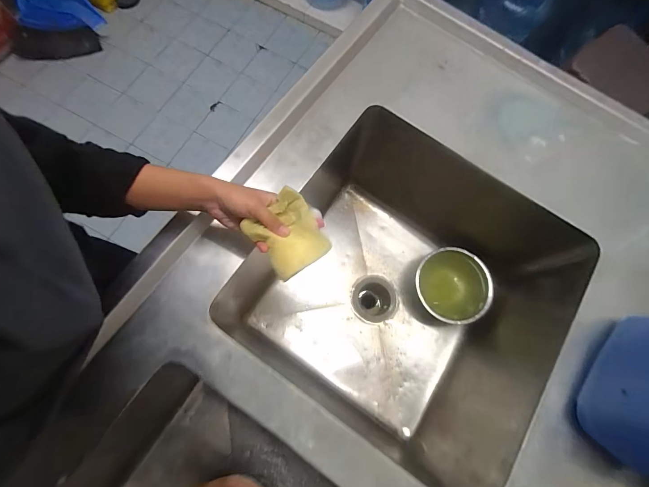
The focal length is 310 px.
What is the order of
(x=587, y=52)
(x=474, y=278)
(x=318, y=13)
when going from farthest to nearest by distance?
(x=318, y=13) → (x=587, y=52) → (x=474, y=278)

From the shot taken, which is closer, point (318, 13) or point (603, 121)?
point (603, 121)

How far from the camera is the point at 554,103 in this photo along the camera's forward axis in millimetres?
564

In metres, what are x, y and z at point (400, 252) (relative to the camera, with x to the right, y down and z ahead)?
(0.193, 0.023, 0.786)

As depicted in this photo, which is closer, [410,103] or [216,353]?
[216,353]

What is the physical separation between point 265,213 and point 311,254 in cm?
7.1

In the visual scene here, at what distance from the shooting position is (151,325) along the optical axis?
410mm

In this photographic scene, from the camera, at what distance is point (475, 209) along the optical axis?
66.9cm

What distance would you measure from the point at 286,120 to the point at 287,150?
0.052 meters

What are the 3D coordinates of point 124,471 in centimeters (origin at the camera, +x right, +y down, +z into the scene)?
(-31.4, 35.8, 48.4)

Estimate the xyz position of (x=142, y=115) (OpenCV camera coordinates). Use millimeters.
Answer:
(-833, -585, 1416)

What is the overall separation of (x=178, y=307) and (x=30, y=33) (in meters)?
1.934

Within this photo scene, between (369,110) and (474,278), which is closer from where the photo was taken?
(369,110)

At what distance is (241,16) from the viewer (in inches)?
68.98

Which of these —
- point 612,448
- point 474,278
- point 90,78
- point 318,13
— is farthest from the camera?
point 318,13

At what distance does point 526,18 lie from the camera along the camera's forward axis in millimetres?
1304

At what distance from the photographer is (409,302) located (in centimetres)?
75.6

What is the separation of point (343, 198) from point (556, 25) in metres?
1.343

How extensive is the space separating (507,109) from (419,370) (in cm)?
56.7

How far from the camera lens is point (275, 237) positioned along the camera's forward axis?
366mm

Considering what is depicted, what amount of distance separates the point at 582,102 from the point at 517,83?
0.116m

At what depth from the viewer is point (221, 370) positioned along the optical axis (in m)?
0.410

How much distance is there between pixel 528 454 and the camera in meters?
0.412
